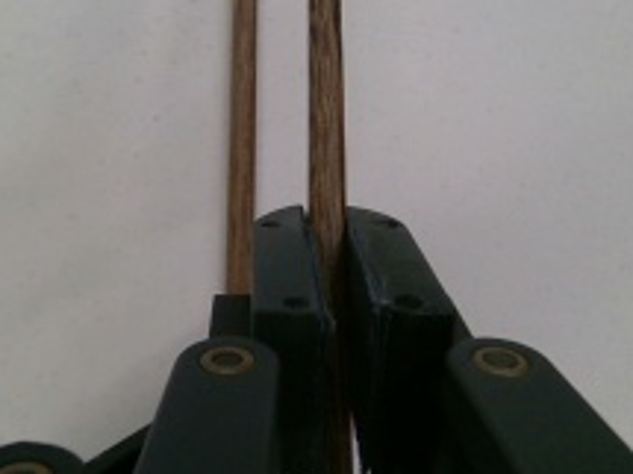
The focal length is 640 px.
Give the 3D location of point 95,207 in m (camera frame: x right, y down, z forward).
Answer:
(-0.050, -0.007, 0.142)

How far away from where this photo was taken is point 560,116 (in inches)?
7.35

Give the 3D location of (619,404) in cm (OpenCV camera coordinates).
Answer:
(8.6, 4.8, 18.9)

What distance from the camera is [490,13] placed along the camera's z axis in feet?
0.593

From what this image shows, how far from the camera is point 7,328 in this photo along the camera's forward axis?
0.134 m

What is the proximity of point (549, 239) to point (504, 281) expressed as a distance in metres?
0.018

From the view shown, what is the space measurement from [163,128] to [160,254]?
0.030m

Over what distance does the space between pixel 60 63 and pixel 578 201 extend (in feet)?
0.467

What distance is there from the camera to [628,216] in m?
0.192

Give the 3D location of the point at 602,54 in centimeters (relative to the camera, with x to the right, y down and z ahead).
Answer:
(8.1, -5.2, 19.2)

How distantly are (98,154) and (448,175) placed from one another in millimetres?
90

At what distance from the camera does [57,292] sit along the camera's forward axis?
138 millimetres

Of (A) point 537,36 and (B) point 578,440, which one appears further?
(A) point 537,36

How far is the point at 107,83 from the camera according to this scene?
0.474 ft

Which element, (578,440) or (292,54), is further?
(292,54)

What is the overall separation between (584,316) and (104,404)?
0.132 meters

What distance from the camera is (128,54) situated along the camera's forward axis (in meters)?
0.147

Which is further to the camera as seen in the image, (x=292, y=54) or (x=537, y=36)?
(x=537, y=36)

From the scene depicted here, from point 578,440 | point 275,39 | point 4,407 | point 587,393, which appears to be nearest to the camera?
point 578,440

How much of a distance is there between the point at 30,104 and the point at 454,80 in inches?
4.25

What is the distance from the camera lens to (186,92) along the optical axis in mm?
151

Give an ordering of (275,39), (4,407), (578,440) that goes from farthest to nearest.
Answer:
(275,39)
(4,407)
(578,440)

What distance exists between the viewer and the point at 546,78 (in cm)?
18.6
